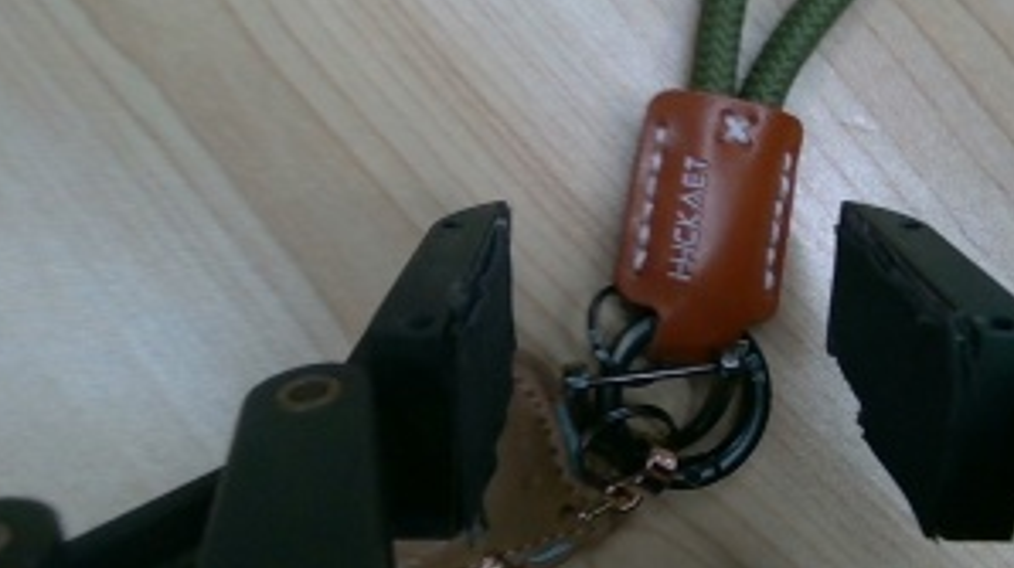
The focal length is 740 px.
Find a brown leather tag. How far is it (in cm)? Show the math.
Pixel: (706, 175)
Opposite edges: (683, 362), (728, 97)
Size in the image = √((728 − 683)² + (362 − 97)²) = 269 px
True size ≈ 4.0 cm
Depth = focal length × true size ÷ size in the image = 740 × 4.0 ÷ 269 = 11.0 cm
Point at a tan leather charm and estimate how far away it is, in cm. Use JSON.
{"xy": [529, 481], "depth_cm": 11.4}
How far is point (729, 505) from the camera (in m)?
0.12
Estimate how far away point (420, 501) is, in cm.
7.1
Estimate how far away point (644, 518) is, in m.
0.12
